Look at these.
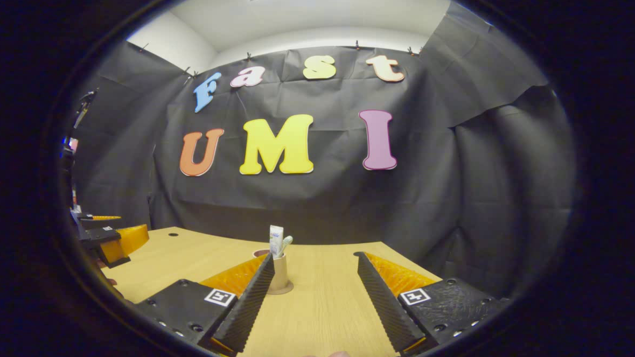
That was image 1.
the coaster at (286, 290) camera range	12.7 inches
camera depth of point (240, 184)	29.3 inches
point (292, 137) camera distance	29.8 inches
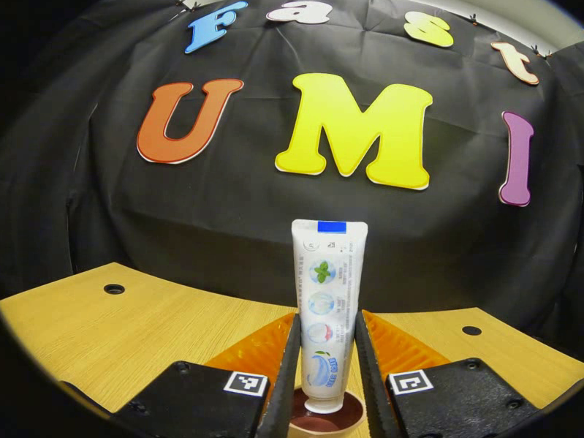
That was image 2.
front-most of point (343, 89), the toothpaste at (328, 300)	The toothpaste at (328, 300)
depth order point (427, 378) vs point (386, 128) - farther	Point (386, 128)
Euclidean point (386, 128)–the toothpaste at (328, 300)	18.8 inches
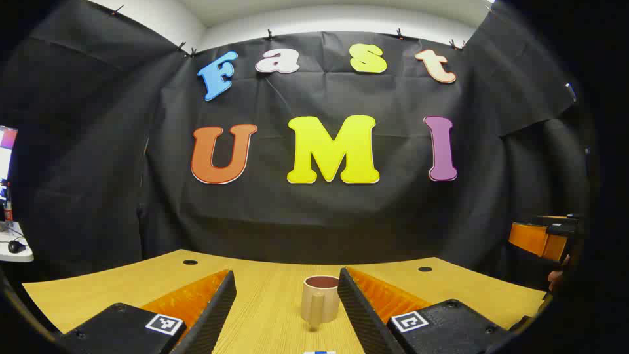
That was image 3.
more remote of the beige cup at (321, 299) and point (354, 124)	Point (354, 124)
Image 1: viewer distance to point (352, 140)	27.9 inches
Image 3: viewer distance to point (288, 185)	29.4 inches
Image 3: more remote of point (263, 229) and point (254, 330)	Point (263, 229)
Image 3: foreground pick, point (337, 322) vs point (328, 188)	Point (337, 322)
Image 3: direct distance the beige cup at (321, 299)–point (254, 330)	5.4 inches
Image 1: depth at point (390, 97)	28.8 inches
